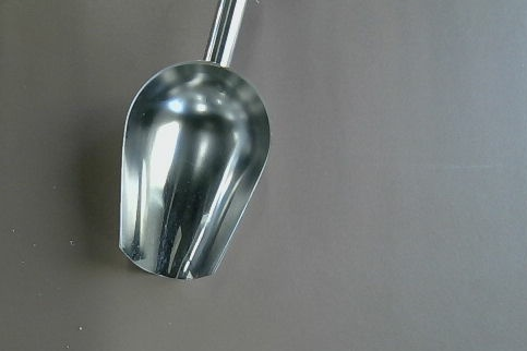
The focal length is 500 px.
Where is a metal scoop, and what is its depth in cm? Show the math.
Position in the image: (192, 171)
Edges: (125, 128), (269, 140)
Size in the image = √((269 − 125)² + (140 − 128)²) = 144 px
Physical size ≈ 9.5 cm
Distance from the camera = focal length × physical size / size in the image = 500 × 9.5 / 144 = 33.0 cm
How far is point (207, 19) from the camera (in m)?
0.37
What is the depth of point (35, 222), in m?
0.37
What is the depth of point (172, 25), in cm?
36.9
